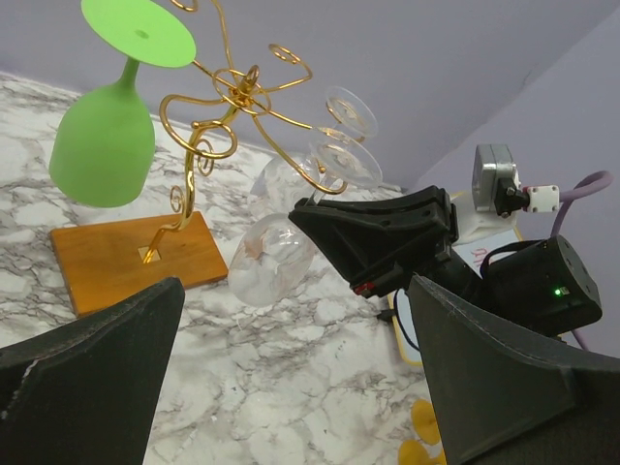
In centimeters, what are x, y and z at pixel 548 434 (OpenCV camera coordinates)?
(4.0, 3.4, 6.4)

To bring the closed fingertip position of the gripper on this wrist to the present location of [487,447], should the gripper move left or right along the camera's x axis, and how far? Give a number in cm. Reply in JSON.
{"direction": "right", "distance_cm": 4.6}

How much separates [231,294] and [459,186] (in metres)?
0.70

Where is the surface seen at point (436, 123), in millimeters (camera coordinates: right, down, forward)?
(301, -278, 923)

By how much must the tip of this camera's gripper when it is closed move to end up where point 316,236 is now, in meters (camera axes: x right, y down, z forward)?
(0.009, -0.019, 0.178)

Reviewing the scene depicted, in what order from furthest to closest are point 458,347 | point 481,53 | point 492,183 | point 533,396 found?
point 481,53 → point 492,183 → point 458,347 → point 533,396

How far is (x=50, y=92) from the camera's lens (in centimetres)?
61.4

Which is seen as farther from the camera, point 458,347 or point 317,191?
point 317,191

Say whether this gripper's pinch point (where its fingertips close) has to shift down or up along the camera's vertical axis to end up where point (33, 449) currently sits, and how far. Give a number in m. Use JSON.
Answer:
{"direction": "down", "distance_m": 0.021}

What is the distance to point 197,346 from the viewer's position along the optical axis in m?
0.52

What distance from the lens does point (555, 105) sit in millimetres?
823

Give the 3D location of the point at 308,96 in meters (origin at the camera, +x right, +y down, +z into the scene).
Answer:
(-0.010, -0.285, 0.768)

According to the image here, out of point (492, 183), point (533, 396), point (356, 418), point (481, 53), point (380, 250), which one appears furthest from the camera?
point (481, 53)

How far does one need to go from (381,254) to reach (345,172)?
0.241ft

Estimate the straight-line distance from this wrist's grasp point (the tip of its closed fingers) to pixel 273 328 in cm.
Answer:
47.7

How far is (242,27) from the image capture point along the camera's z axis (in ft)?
2.02

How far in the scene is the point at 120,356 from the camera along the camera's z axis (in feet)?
0.33

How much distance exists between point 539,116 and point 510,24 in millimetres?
229

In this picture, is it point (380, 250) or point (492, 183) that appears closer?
point (492, 183)

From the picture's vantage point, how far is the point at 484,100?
0.89 m

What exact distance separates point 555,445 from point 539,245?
0.925 feet

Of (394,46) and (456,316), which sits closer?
(456,316)

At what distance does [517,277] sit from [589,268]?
22.57 inches

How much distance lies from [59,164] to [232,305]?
327 mm

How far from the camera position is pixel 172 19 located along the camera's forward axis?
0.29 meters

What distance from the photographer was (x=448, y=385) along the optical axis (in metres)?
0.11

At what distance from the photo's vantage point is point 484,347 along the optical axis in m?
0.09
